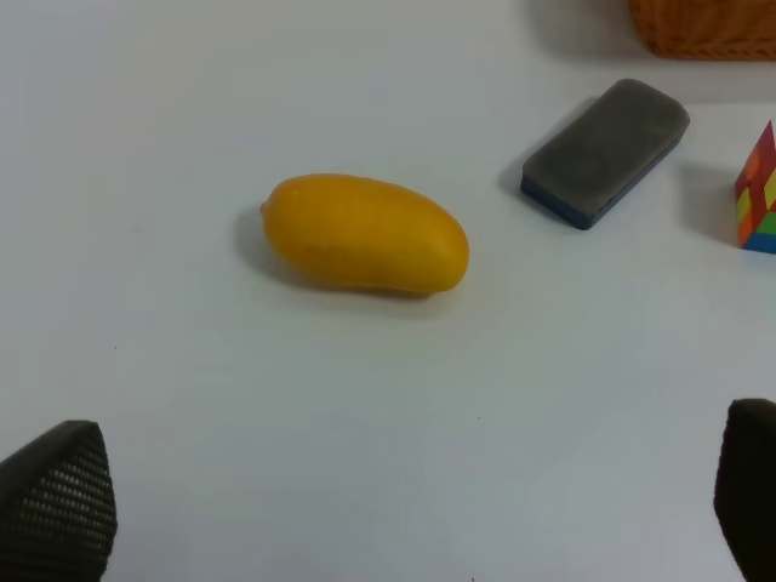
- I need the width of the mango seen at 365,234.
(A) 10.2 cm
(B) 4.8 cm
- (B)
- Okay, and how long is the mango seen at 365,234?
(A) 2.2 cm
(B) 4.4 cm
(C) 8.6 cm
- (C)
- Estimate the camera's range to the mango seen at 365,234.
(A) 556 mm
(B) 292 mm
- (B)
